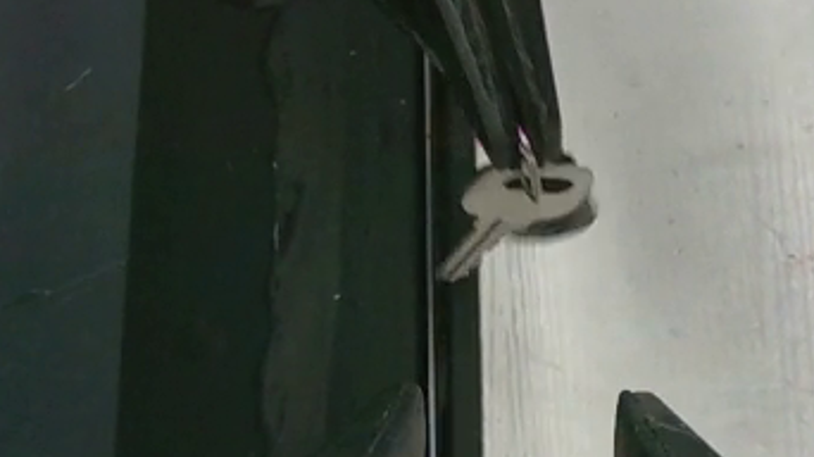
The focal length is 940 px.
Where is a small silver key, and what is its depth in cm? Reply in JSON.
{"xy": [501, 210], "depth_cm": 17.4}
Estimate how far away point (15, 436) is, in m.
0.401
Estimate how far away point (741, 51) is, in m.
0.379
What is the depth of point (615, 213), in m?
0.373
